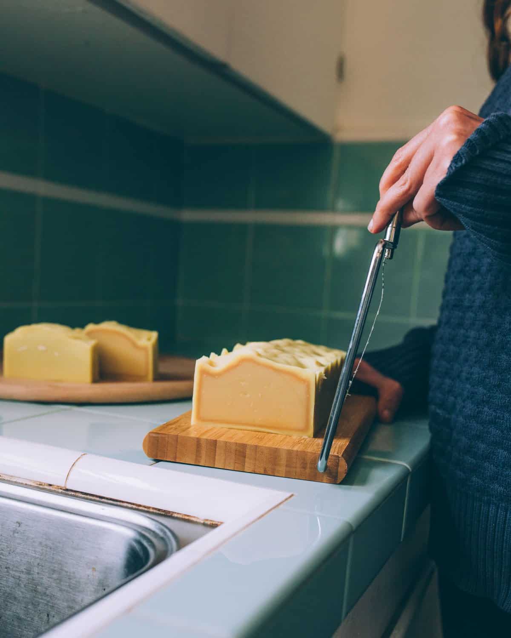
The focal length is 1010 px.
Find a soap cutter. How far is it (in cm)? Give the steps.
Pixel: (357, 329)
Endpoints: (317, 469), (398, 210)
Apparent size = sqrt((398 - 317)^2 + (469 - 210)^2) = 271 px
Actual size ≈ 20.0 cm
Depth = focal length * actual size / apparent size = 1010 * 20.0 / 271 = 74.5 cm
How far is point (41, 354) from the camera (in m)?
0.977
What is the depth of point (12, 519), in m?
0.741
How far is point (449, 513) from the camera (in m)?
0.855
